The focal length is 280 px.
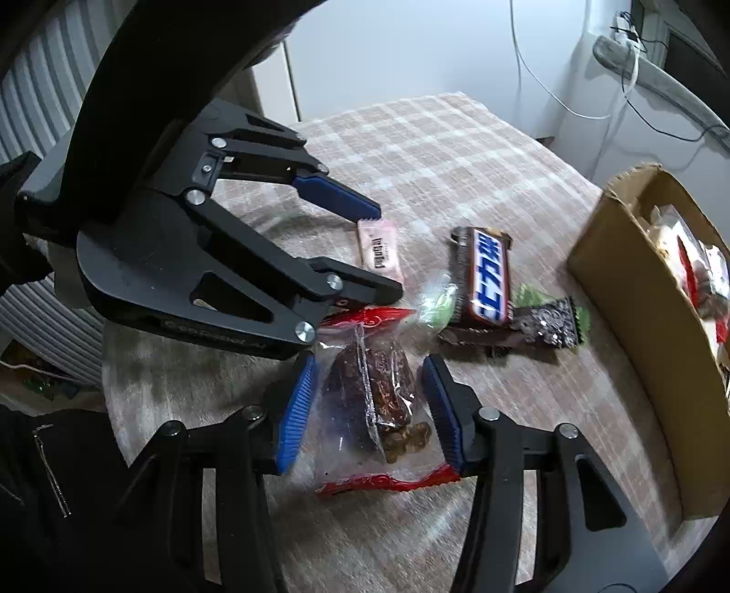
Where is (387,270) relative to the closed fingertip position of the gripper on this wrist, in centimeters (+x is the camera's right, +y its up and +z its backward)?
(1.0, 4.6, -2.2)

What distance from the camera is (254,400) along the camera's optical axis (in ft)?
0.388

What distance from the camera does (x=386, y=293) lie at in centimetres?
13.6

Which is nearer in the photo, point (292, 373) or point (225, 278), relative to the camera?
point (225, 278)

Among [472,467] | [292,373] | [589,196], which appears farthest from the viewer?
[589,196]

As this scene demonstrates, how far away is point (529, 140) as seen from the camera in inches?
9.39

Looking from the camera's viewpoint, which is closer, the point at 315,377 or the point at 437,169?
the point at 315,377

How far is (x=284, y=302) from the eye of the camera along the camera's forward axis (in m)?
0.101

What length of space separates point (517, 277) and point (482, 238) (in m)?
0.034

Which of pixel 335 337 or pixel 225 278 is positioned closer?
pixel 225 278

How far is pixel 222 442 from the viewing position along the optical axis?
0.198ft

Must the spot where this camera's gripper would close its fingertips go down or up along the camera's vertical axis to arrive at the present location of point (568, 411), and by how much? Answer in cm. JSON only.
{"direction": "down", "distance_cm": 2.6}

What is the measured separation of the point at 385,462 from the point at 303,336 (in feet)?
0.191

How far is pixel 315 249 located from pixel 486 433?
134 mm

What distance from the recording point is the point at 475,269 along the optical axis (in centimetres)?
13.0

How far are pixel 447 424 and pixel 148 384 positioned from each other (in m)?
0.160

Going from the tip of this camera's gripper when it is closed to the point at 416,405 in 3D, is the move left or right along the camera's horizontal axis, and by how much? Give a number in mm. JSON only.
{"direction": "right", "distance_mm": 19}

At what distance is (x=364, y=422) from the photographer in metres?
0.100

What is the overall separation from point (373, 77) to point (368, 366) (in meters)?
0.341

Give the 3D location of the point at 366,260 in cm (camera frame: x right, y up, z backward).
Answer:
(0.0, 1.6, -15.4)

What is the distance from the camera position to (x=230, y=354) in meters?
0.131

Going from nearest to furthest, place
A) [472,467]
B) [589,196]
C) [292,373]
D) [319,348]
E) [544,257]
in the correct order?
[472,467]
[292,373]
[319,348]
[544,257]
[589,196]

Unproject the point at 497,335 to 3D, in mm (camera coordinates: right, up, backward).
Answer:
(60, -22, -118)

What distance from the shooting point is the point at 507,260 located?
5.29 inches

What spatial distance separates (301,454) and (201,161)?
12.8cm

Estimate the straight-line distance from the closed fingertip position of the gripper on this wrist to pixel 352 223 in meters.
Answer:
0.091

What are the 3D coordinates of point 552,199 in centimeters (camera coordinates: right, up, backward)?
(15.3, 7.4, -18.7)
